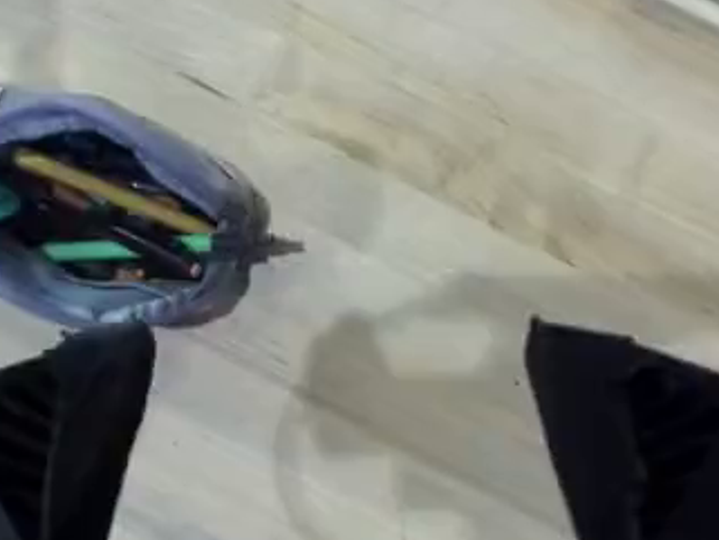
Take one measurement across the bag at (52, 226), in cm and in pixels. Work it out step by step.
Actual size ≈ 10.6 cm
Edge pixels: (14, 303), (113, 104)
Size in the image = √((113 - 14)² + (303 - 104)²) = 222 px
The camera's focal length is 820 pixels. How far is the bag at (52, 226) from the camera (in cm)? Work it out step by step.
Depth = focal length · actual size / size in the image = 820 · 10.6 / 222 = 39.2 cm
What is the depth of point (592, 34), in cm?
46.2
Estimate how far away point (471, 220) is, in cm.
46.4
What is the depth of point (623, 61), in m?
0.460
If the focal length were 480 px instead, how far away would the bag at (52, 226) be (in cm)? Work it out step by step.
Depth = focal length · actual size / size in the image = 480 · 10.6 / 222 = 22.9 cm
